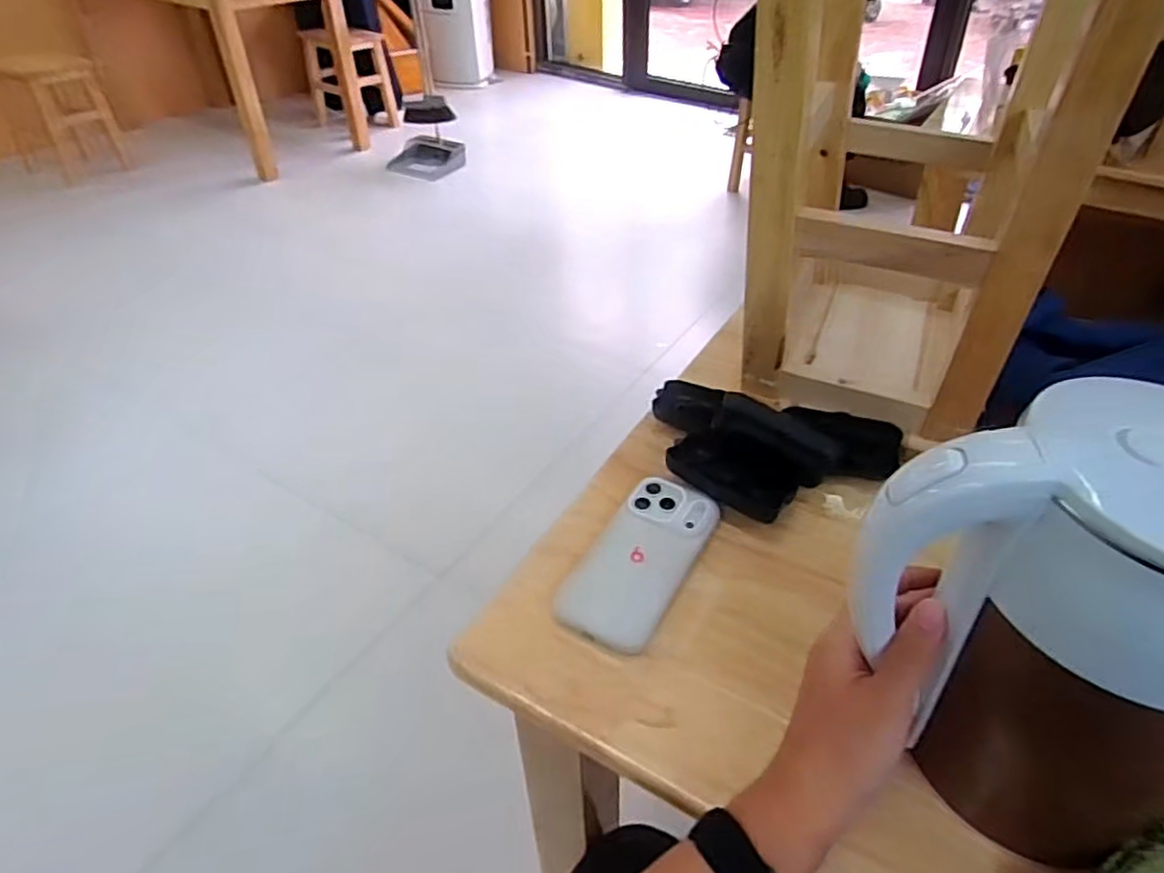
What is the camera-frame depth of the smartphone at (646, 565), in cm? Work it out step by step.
Edge pixels: (681, 484), (590, 639)
Physical size across the line of sight ≈ 13.9 cm
Apparent size = √((681 - 590)² + (639 - 484)²) = 180 px
Focal length ≈ 700 px
Distance from the camera = focal length · physical size / apparent size = 700 · 13.9 / 180 = 54.1 cm
